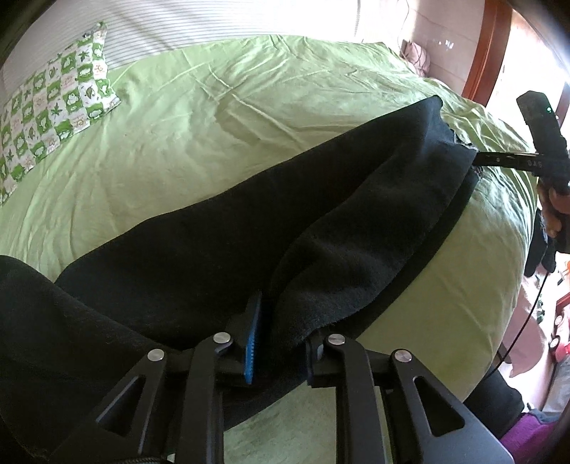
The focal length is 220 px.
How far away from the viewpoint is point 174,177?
191 millimetres

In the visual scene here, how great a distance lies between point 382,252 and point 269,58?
0.475 meters

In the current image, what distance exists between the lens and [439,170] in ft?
0.485

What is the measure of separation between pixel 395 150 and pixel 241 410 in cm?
20.6

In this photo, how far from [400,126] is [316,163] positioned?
3.73 inches

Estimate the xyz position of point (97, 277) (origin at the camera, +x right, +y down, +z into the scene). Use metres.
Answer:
(-0.122, 0.024, 0.107)

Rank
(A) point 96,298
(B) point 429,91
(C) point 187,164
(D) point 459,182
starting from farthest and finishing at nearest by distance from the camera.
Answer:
(B) point 429,91, (C) point 187,164, (D) point 459,182, (A) point 96,298

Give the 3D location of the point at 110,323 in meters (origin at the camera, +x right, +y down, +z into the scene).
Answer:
(-0.098, 0.048, 0.093)

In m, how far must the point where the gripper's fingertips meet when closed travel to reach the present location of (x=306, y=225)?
0.048

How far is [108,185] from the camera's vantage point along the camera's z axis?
18.3 centimetres

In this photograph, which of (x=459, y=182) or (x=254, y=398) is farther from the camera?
(x=459, y=182)

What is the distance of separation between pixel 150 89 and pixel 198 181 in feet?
0.992

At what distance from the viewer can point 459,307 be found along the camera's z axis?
0.401 ft

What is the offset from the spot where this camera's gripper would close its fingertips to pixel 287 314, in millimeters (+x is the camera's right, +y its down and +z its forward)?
(3, -2, -37)

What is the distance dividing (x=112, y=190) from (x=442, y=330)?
0.326 metres

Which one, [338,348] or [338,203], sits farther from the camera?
[338,203]

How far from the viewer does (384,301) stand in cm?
12.5

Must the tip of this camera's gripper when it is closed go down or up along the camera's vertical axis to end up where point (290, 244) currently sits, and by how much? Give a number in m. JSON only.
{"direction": "up", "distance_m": 0.033}

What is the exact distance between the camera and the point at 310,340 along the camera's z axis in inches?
3.17

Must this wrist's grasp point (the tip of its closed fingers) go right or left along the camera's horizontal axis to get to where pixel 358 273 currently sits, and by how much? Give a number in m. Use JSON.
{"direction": "right", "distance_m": 0.039}

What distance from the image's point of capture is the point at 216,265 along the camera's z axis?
0.408 feet

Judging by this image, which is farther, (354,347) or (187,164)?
(187,164)

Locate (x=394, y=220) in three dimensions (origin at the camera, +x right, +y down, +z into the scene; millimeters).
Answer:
(69, -13, 121)

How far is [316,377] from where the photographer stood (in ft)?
0.210

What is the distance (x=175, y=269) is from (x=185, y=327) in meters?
0.035

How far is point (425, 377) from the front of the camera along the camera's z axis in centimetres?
5.1

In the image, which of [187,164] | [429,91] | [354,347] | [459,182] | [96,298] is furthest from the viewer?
[429,91]
